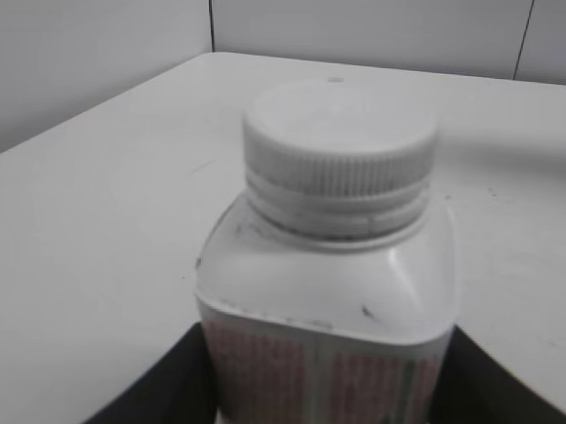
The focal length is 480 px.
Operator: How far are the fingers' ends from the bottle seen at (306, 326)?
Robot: Distance is 36 millimeters.
